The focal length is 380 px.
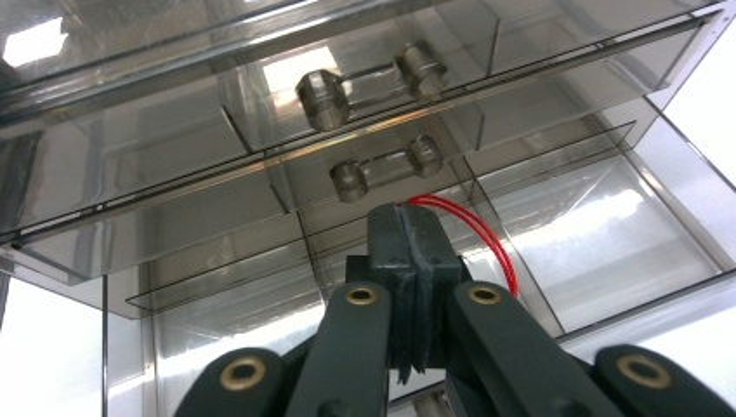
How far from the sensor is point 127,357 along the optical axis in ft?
0.473

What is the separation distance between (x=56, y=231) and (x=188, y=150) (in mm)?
48

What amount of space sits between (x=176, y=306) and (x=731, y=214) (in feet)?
0.769

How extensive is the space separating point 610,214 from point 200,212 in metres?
0.161

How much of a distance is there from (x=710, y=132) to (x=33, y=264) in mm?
273

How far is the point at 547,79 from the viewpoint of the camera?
0.117 metres

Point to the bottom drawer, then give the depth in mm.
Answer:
(608, 252), 151 mm

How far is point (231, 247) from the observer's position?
16.9 cm

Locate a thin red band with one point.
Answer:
(492, 242)

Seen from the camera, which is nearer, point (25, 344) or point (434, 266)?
point (434, 266)

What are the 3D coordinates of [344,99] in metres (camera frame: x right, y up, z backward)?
(-0.006, 0.026, -0.090)

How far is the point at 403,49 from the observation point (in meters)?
0.092

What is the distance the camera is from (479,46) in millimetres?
99

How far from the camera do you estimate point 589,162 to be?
6.80 inches

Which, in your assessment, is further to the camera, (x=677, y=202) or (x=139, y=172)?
(x=677, y=202)

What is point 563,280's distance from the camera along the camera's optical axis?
148 millimetres

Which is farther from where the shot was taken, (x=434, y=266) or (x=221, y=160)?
(x=221, y=160)

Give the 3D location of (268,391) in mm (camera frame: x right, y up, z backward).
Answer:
(-14, -26, -53)

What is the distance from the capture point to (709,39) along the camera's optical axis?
0.124 m

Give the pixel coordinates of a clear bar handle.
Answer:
(368,80)
